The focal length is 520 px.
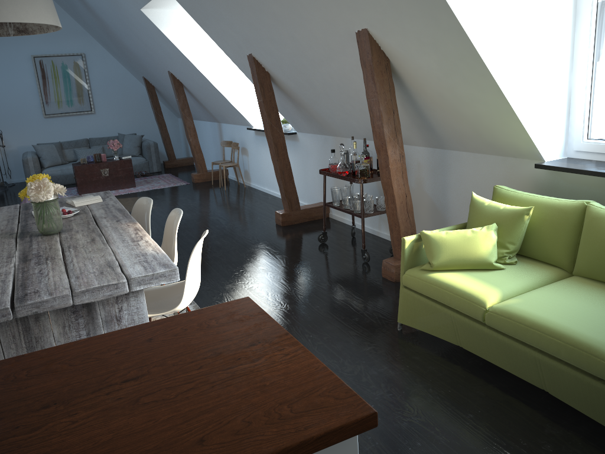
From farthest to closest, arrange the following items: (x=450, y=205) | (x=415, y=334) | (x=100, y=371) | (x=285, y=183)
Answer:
(x=285, y=183) → (x=450, y=205) → (x=415, y=334) → (x=100, y=371)

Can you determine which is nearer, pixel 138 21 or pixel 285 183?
pixel 285 183

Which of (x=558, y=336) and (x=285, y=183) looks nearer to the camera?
(x=558, y=336)

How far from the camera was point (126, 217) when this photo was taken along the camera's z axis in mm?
3446

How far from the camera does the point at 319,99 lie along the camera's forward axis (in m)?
5.11

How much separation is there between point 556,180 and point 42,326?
9.99ft

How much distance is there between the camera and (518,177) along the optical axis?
3.59 metres

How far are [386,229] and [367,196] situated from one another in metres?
0.53

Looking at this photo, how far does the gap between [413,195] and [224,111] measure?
4450mm

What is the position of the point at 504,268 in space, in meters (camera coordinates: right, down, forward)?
(1.14, 0.23, 2.96)

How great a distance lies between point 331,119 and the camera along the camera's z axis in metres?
5.33

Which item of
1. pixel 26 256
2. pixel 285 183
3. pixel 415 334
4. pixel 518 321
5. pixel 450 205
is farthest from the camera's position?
pixel 285 183

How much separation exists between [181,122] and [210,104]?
10.9 feet

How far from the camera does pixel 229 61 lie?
7.39 meters

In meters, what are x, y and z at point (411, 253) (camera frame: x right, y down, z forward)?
(0.67, 0.16, 3.20)

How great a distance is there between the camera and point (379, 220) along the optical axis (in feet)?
17.2

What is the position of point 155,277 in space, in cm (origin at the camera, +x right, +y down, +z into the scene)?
(-67, 23, 237)

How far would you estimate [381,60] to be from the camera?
3.61 m

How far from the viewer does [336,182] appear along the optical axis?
5.86 metres

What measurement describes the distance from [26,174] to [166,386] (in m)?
9.58

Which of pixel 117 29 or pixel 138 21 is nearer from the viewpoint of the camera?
pixel 138 21

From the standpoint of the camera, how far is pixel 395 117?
3.76 m

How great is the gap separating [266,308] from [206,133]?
681 centimetres
